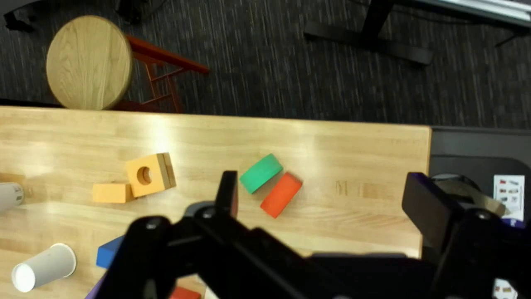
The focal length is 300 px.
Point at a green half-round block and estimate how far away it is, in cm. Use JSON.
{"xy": [260, 173], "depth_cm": 54.3}
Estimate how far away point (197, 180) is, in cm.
61.4
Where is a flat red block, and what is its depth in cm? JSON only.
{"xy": [281, 194], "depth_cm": 53.6}
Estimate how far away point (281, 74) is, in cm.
154.6
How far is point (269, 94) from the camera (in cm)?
156.9
